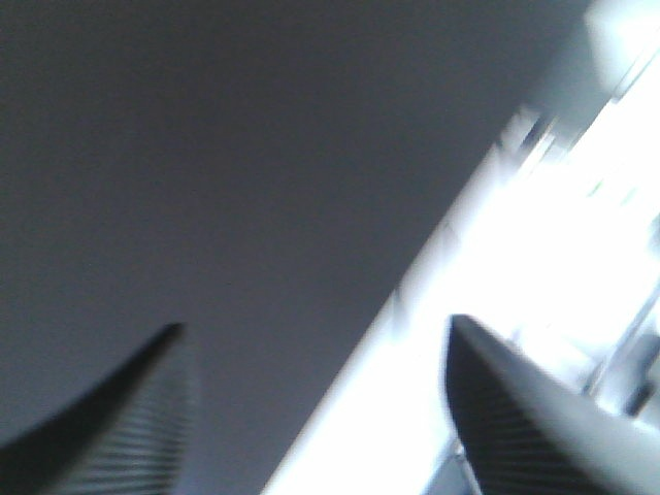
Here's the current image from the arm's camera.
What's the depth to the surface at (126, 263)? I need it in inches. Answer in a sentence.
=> The estimated depth of the surface at (126, 263) from the camera is 11.9 inches.
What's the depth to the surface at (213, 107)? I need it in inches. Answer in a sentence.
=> The estimated depth of the surface at (213, 107) from the camera is 11.5 inches.
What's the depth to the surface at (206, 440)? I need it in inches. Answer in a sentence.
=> The estimated depth of the surface at (206, 440) from the camera is 15.3 inches.
